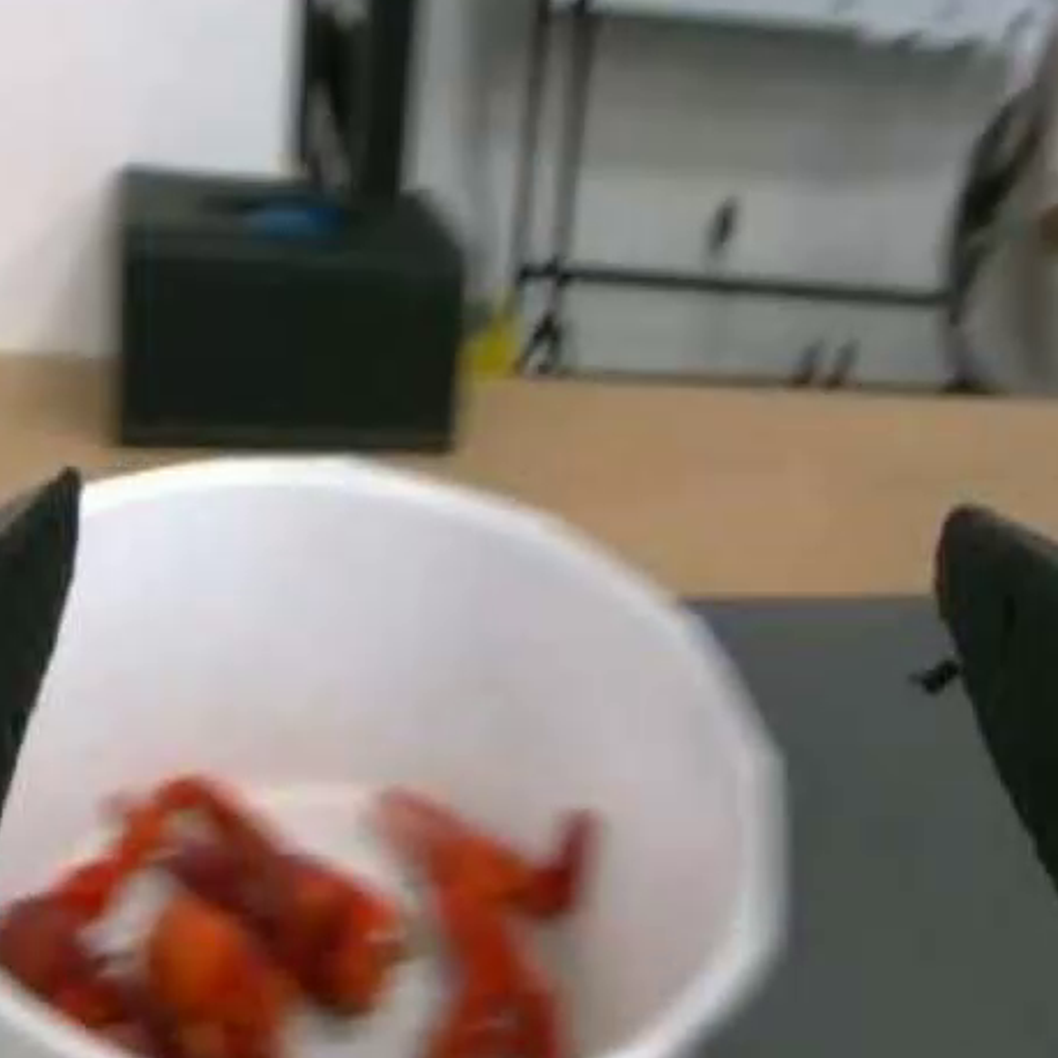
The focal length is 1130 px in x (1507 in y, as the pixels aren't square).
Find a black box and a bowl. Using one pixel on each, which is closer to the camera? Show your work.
Black box: at (292, 317), depth ≈ 62.8 cm
Bowl: at (315, 636), depth ≈ 40.6 cm
Comparison: 40.6 < 62.8
Closer to the camera: bowl
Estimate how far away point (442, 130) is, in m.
2.95
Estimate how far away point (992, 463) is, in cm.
77.7
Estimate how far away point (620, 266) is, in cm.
317.5
